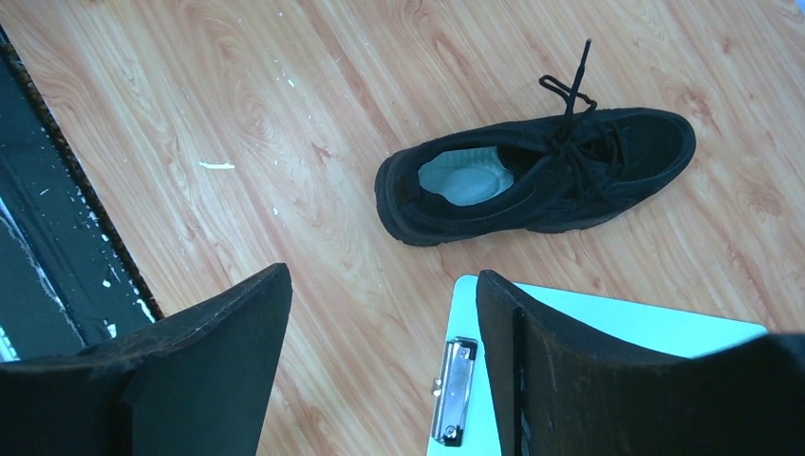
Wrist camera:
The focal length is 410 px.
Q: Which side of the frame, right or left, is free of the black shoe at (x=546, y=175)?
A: Left
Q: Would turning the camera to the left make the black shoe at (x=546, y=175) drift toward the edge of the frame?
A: Yes
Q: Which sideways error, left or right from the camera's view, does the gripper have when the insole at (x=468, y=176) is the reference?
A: Left
